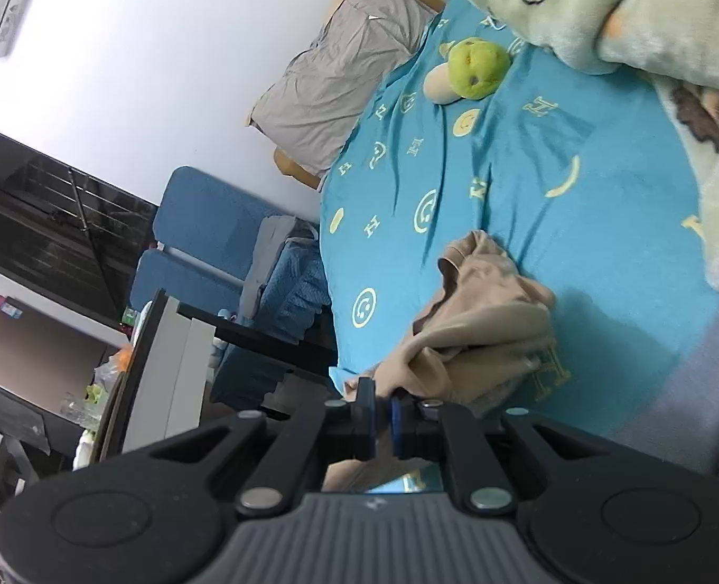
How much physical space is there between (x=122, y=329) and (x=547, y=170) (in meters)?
2.369

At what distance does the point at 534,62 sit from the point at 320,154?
840 mm

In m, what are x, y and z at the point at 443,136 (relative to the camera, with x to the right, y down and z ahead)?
(0.151, -0.284, 0.668)

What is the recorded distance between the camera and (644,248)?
0.273m

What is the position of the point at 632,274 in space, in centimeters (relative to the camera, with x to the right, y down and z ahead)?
(23.1, -1.5, 27.6)

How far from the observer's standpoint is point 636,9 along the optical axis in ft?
0.632

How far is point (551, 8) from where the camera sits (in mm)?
277

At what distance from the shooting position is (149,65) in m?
1.142

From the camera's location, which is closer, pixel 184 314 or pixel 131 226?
pixel 184 314

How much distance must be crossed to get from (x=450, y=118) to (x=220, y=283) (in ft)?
4.513

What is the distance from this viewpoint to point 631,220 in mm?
292

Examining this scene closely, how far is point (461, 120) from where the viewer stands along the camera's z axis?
25.27 inches

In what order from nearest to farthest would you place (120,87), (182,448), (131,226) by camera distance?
(182,448), (120,87), (131,226)

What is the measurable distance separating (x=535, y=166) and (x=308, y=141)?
0.941 metres

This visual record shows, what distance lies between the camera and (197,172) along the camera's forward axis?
1467 millimetres

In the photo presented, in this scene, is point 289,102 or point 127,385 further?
point 289,102

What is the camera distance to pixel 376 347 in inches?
24.55

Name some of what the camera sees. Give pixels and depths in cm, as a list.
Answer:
- dark-framed counter (170, 366): 90.2 cm
- pale green blanket (635, 23): 20.2 cm
